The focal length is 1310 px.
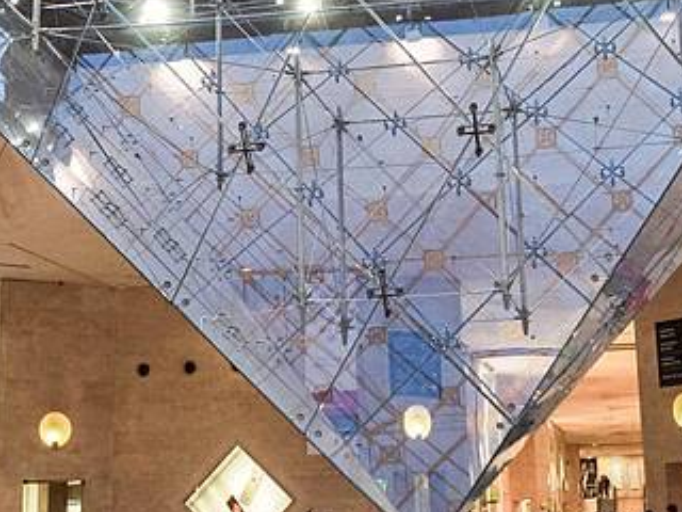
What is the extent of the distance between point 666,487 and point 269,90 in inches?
334

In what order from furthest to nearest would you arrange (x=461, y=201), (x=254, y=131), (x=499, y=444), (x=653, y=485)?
(x=653, y=485) → (x=254, y=131) → (x=461, y=201) → (x=499, y=444)

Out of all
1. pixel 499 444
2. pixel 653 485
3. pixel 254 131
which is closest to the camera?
pixel 499 444

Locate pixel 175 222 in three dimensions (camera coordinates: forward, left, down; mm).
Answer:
(9889, 1244, -248)

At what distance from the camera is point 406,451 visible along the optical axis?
23.8 feet

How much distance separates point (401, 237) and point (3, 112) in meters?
3.95

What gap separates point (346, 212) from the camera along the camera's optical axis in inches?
364

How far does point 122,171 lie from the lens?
1029 centimetres

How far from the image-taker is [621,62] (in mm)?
9559

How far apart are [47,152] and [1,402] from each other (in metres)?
6.95

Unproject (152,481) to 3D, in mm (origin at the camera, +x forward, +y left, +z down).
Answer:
(17362, 2497, 2977)

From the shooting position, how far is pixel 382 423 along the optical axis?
293 inches

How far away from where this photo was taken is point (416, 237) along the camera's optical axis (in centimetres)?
857

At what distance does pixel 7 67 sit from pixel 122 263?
5.35 metres

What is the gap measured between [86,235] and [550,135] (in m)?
6.95

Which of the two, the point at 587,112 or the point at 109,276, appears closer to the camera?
the point at 587,112

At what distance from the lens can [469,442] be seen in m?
7.18

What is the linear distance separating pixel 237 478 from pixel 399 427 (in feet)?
33.9

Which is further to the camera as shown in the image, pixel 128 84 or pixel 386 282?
pixel 128 84

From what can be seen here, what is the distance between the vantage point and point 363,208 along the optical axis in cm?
928

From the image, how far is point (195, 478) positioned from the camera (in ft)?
56.6

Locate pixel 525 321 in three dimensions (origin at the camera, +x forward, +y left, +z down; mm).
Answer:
(7791, -1095, 386)

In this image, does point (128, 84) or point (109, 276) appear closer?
point (128, 84)
